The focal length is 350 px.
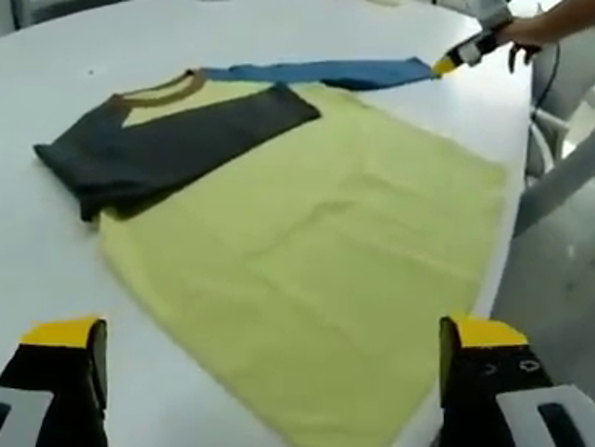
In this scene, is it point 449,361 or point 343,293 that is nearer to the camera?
point 449,361

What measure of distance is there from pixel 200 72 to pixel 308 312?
1.236 ft

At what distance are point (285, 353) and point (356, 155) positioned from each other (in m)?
0.22

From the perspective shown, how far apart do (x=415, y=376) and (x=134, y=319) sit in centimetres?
17.3

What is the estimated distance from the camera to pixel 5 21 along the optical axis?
143.2 cm

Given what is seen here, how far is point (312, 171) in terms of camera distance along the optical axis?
0.31m

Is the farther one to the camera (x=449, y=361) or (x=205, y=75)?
(x=205, y=75)

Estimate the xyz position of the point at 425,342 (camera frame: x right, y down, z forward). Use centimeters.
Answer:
(8.2, 7.9, 20.5)

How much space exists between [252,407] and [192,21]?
78.7cm

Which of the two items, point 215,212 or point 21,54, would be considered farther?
point 21,54

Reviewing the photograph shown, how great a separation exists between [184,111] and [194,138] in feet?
0.21

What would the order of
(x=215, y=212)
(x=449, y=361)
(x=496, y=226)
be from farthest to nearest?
(x=496, y=226) → (x=215, y=212) → (x=449, y=361)

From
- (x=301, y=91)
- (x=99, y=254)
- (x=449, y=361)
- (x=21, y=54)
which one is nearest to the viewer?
(x=449, y=361)

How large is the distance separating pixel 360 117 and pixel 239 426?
35.5 centimetres

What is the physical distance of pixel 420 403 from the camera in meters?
0.17

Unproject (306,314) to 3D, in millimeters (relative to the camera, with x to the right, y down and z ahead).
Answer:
(6, 57, 212)

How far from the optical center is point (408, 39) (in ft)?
2.48

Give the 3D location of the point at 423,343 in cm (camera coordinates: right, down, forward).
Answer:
(8.0, 8.0, 20.4)

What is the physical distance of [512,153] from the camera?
39.7cm

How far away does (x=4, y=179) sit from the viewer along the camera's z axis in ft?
0.81

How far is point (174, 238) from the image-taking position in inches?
9.36

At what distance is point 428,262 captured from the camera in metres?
0.25

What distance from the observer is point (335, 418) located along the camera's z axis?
16.7 centimetres
